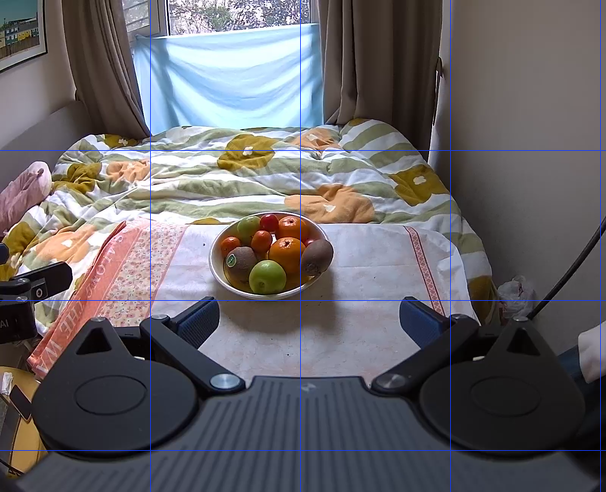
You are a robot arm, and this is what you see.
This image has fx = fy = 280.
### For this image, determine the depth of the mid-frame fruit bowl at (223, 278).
That's 427 mm.

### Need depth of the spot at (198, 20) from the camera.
The spot at (198, 20) sits about 1210 mm away.

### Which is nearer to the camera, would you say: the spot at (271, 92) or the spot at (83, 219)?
The closer one is the spot at (83, 219).

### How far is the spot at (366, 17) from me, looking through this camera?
Around 995 mm.

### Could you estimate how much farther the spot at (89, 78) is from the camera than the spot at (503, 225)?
283 mm farther.

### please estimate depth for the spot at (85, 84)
The spot at (85, 84) sits about 1157 mm away.

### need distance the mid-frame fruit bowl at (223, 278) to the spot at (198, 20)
Somewhere around 1604 mm.

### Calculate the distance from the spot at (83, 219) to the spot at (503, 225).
Around 1629 mm.

